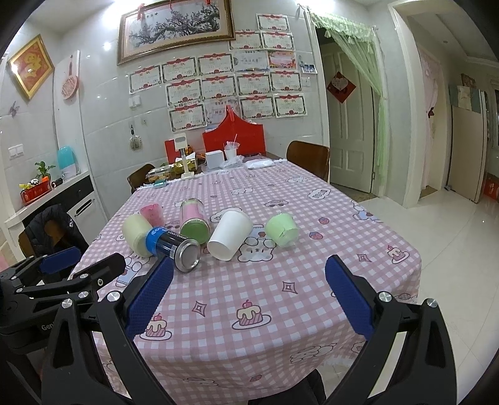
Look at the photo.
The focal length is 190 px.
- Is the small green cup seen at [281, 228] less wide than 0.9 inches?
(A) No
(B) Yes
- A
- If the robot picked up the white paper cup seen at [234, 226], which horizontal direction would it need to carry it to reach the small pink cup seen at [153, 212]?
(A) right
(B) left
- B
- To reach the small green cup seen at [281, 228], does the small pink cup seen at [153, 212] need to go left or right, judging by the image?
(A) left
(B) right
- B
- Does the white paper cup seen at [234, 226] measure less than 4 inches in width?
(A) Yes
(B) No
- A
